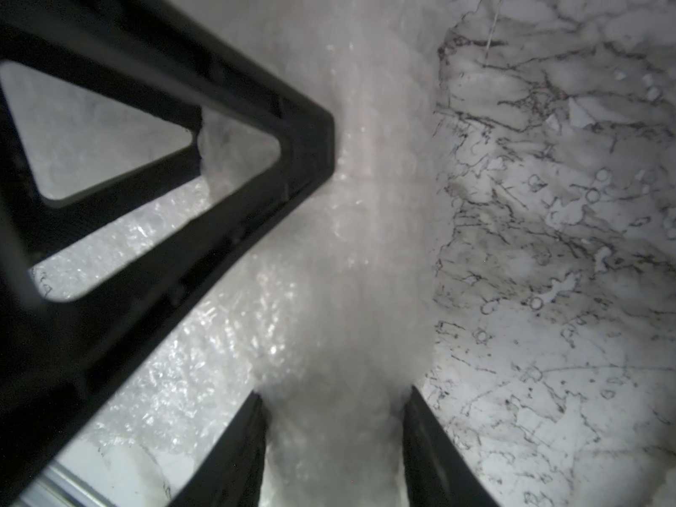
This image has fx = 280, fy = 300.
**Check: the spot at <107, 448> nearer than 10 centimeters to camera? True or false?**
False.

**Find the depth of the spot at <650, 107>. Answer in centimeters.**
I'd estimate 11.1 centimeters.

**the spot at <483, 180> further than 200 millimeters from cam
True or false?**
False.

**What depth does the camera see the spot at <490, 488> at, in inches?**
The spot at <490, 488> sits about 5.5 inches away.

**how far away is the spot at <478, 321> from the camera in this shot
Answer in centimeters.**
The depth is 13.0 centimeters.

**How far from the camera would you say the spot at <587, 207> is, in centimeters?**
Approximately 11.8 centimeters.

